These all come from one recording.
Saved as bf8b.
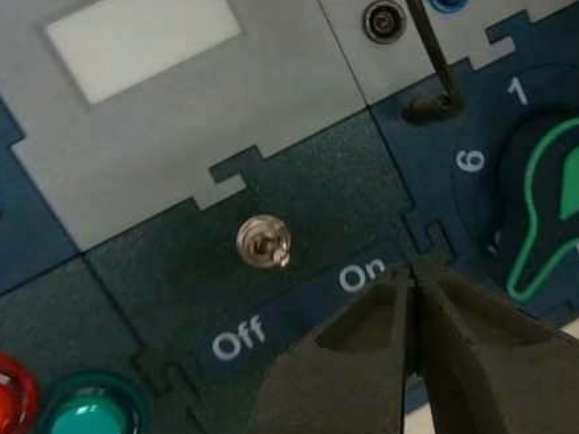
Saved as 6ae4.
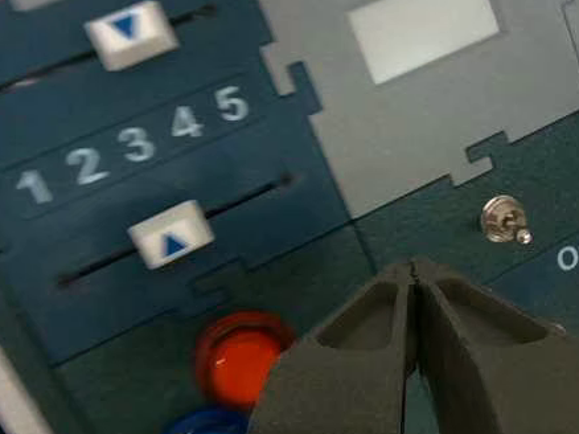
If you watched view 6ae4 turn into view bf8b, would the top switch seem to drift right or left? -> Left
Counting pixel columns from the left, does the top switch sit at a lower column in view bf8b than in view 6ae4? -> Yes
